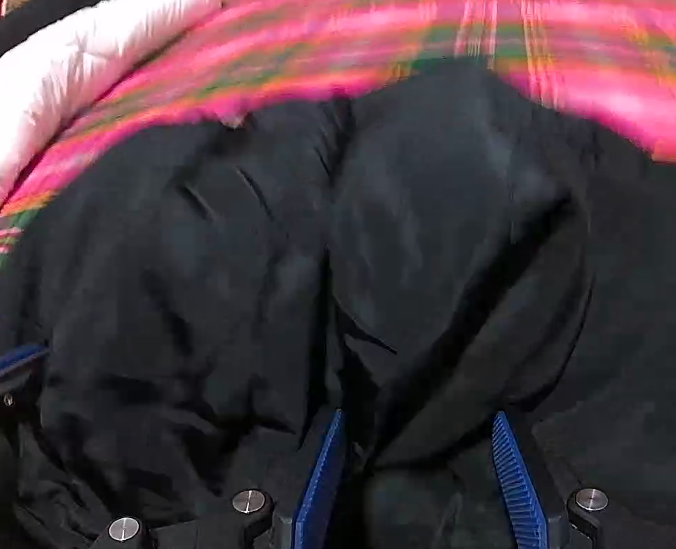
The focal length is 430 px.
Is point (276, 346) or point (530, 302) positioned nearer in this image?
point (530, 302)

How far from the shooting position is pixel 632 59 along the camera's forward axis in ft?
1.015

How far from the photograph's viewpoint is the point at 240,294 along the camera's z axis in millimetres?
129

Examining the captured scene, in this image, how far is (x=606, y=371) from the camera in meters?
0.095

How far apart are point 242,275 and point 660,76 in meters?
0.394

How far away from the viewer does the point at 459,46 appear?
39.0cm

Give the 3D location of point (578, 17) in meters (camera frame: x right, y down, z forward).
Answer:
(0.271, -0.325, 0.397)

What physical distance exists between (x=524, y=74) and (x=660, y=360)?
31.4 cm

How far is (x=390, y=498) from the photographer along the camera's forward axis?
100 millimetres

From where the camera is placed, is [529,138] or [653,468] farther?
[529,138]

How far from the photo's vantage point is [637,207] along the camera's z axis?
11.2cm

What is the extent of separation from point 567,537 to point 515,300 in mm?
59

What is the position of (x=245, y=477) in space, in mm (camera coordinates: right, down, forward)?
(-28, 55, 110)

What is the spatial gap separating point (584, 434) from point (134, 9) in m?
1.007

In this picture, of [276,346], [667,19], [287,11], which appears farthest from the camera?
[287,11]

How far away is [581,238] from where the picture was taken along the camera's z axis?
99 millimetres

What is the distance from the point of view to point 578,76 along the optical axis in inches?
11.96

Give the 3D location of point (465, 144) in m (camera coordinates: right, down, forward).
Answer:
(0.037, -0.040, 0.122)

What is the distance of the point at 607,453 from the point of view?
8.6cm

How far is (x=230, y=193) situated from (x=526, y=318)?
0.107 meters

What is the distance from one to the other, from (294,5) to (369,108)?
691mm

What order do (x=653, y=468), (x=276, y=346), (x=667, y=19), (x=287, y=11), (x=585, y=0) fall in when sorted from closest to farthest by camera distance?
(x=653, y=468), (x=276, y=346), (x=667, y=19), (x=585, y=0), (x=287, y=11)

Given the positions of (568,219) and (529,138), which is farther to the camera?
(529,138)
